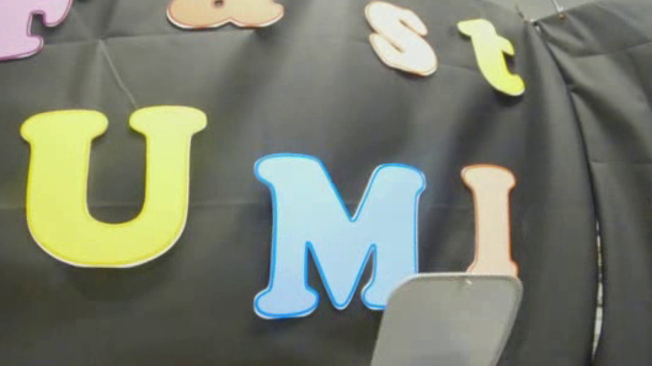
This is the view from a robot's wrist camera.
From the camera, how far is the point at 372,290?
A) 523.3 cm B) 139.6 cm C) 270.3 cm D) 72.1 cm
D
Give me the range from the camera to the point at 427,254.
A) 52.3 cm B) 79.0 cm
B
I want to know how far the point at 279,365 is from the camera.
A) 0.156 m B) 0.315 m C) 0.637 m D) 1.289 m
C
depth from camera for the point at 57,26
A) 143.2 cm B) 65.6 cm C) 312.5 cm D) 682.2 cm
B
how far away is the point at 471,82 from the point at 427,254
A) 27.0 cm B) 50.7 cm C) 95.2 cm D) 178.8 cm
B
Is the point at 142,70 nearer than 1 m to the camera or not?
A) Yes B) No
A
